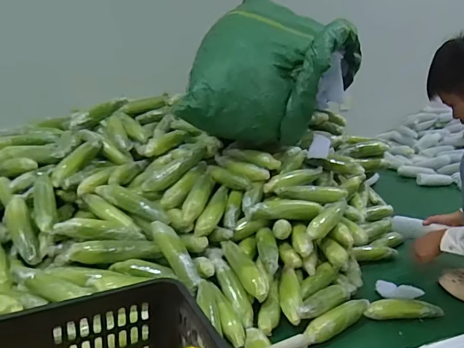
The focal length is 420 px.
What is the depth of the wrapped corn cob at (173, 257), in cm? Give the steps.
Endpoints: (153, 221), (196, 289)
Real size ~ 20.8 cm
Size in pixels = sqrt((196 - 153)**2 + (289 - 221)**2) = 80 px
Distance = focal length * real size / size in pixels = 420 * 20.8 / 80 = 109.2 cm
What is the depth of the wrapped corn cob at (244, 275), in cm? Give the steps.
Endpoints: (224, 241), (264, 300)
Real size ~ 18.9 cm
Size in pixels = sqrt((264 - 224)**2 + (300 - 241)**2) = 71 px
Distance = focal length * real size / size in pixels = 420 * 18.9 / 71 = 111.8 cm
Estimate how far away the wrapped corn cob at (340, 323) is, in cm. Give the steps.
Endpoints: (307, 338), (368, 302)
Real size ~ 17.8 cm
Size in pixels = sqrt((368 - 307)**2 + (338 - 302)**2) = 71 px
Distance = focal length * real size / size in pixels = 420 * 17.8 / 71 = 105.3 cm
